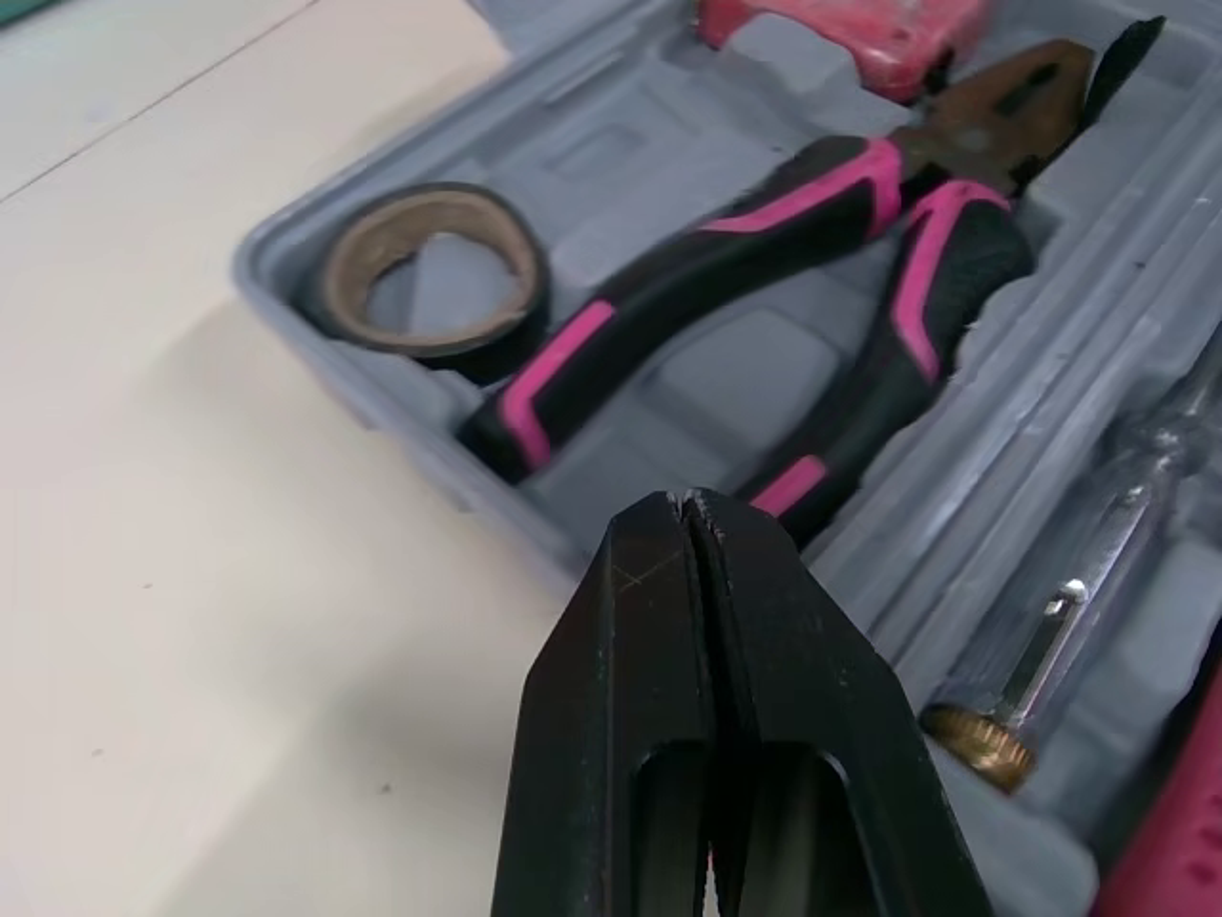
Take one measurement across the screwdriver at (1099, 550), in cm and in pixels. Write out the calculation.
True size ≈ 1.6 cm
Edges: (1052, 520), (1142, 578)
Size in pixels = sqrt((1142 - 1052)^2 + (578 - 520)^2) = 107 px
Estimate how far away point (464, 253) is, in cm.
14.0
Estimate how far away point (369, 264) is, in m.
0.138
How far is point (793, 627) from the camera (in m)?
0.066
